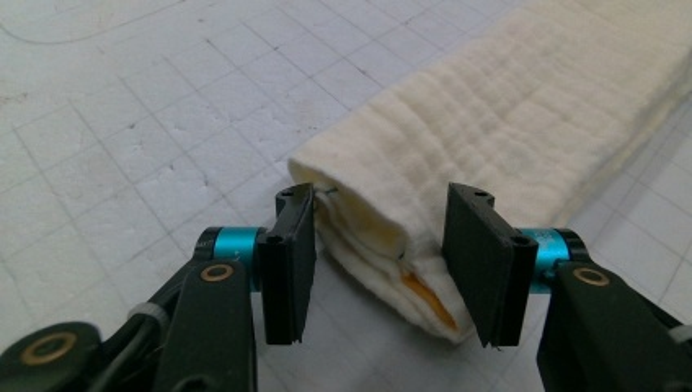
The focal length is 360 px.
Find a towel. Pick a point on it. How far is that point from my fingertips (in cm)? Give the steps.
Where the fingertips would meet: at (376, 219), depth ≈ 11.4 cm
Towel: at (524, 118), depth ≈ 12.4 cm
Ahead = object depth − fingertip depth = 12.4 − 11.4 = 1.0 cm
Right of the fingertips ≈ 5.3 cm
Down from the fingertips ≈ -3.5 cm
Straight-line distance = √(ahead² + right² + down²) = √(1.0² + 5.3² + (-3.5)²) = 6.4 cm
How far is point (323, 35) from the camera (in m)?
0.163
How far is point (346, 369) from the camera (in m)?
0.095
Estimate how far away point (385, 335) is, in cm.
10.0
